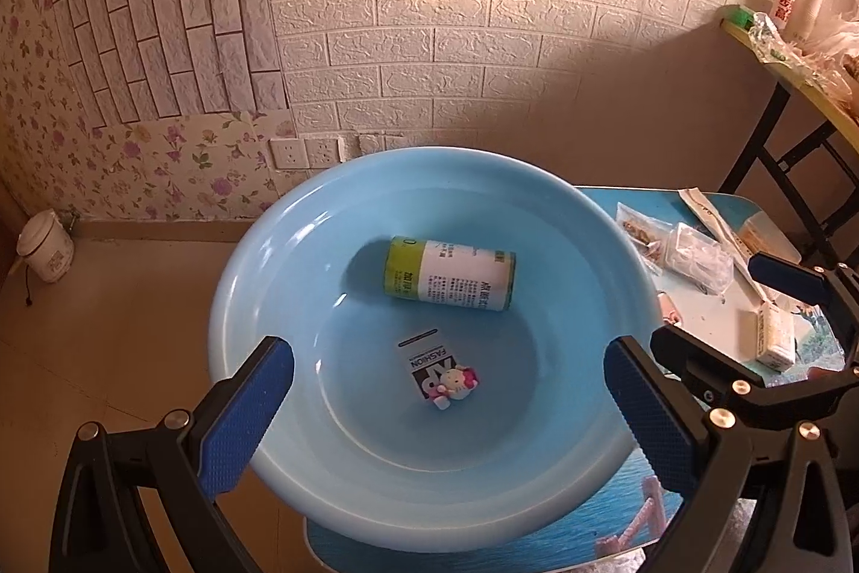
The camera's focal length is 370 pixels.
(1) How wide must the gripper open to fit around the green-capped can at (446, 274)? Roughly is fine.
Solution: 4 centimetres
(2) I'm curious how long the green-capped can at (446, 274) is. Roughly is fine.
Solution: 9 centimetres
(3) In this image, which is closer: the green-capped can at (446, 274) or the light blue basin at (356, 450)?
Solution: the light blue basin
